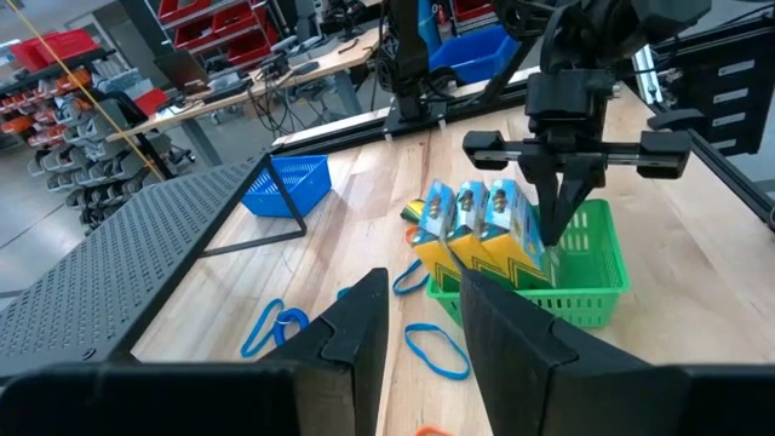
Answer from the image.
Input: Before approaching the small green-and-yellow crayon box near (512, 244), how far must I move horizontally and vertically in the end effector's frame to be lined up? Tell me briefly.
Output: Move 81 millimeters to the right and 61 millimeters down.
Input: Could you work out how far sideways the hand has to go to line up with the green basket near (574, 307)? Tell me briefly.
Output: Just about 129 millimeters to the right.
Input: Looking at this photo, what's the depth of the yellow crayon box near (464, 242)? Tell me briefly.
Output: 303 millimeters.
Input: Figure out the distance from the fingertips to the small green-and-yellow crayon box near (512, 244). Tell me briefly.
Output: It's 201 millimeters.
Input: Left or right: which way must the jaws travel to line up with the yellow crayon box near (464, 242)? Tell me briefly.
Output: Going by the photo, right.
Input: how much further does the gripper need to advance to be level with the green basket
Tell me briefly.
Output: 160 millimeters along the approach axis.
